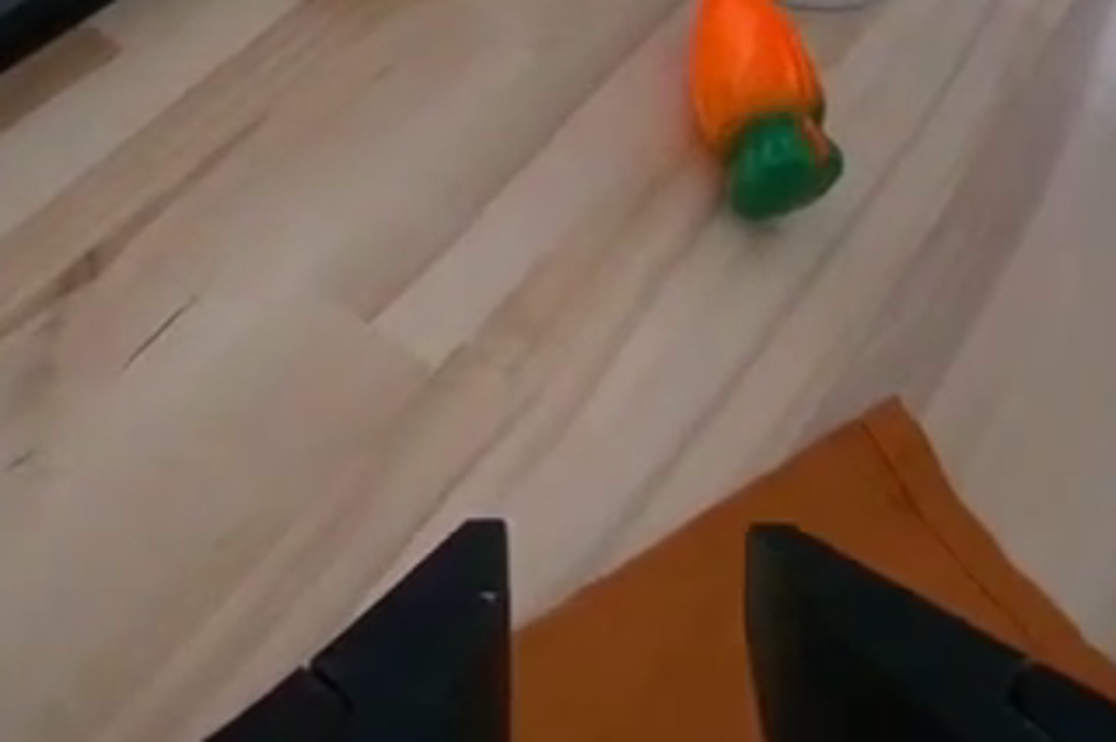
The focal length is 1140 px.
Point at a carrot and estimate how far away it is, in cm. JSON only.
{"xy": [757, 92], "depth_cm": 35.1}
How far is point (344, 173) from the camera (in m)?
0.339
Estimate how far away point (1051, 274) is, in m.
0.385
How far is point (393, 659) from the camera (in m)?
0.075
